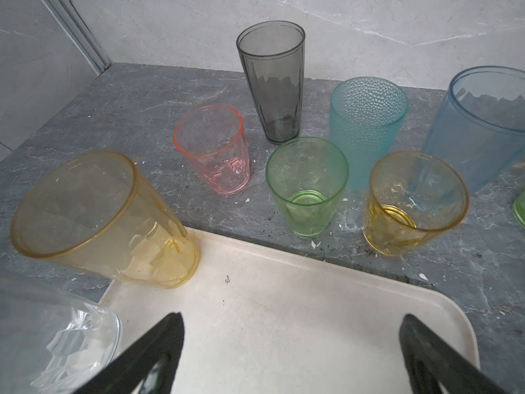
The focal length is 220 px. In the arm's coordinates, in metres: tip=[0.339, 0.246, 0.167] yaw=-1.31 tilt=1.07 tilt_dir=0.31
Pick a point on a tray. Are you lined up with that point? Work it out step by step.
Tray: pixel (296, 324)
Where the gripper would land if it went straight down: (305, 345)
Offset right in the picture ≈ -0.009 m
Offset up in the picture ≈ 0.018 m
Picture right, in the arm's axes = (cos(yaw), sin(yaw)) = (cos(-1.31), sin(-1.31)) = (0.258, -0.966)
Picture up, in the arm's axes = (-sin(yaw), cos(yaw)) = (0.966, 0.258)
Move = offset right × picture right + offset up × picture up = -0.009 × (0.258, -0.966) + 0.018 × (0.966, 0.258) = (0.015, 0.013) m
Goal = tip + move = (0.339, 0.246) + (0.015, 0.013) = (0.354, 0.259) m
Length of the move = √(0.015² + 0.013²) = 0.01985 m
Lined up (within 0.02 m)? 0.01985 < 0.02, so yes
